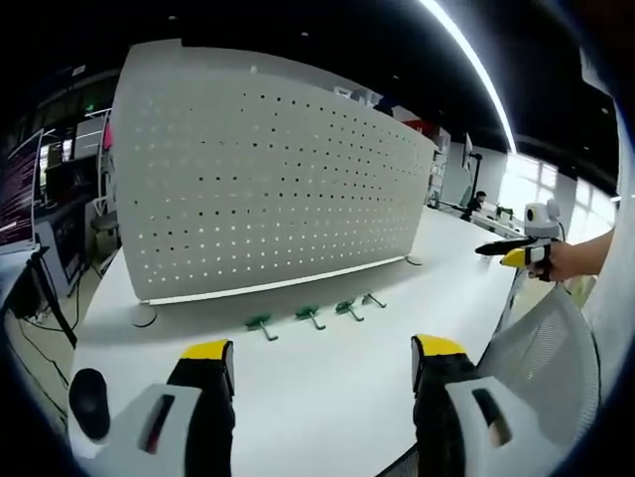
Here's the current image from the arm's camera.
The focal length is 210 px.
**Question:** Estimate depth: the white pegboard at pixel (268, 179). Give it in cm. Number only.
**Answer:** 31.0

**Question:** What's the distance from my viewpoint to the surface at (373, 263), in cm? Number only.
**Answer:** 54.5

**Question:** Depth of the surface at (322, 207) from the viewer, in cm? Number only.
**Answer:** 38.7

**Question:** What distance separates the surface at (459, 324) from the camera, in cm? Number only.
**Answer:** 34.0

